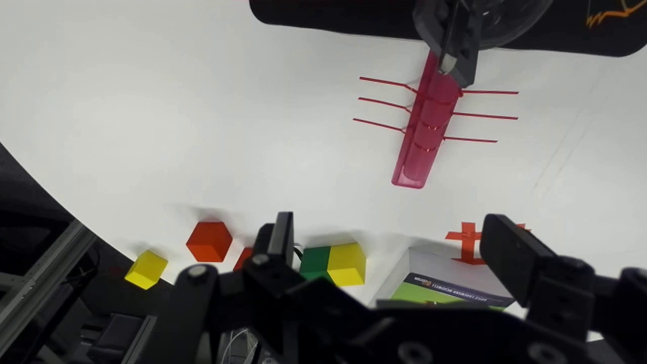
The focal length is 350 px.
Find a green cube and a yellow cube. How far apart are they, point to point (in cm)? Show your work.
Green cube: at (313, 257), depth ≈ 58.2 cm
Yellow cube: at (144, 273), depth ≈ 66.1 cm
Gap across the image ≈ 32.7 cm
Depth gap = 66.1 - 58.2 = 7.9 cm
Total distance = √(gap across the image² + depth gap²) = √(32.7² + 7.9²) = 33.6 cm
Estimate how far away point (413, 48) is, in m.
0.349
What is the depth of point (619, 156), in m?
0.394
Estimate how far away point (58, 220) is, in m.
1.901
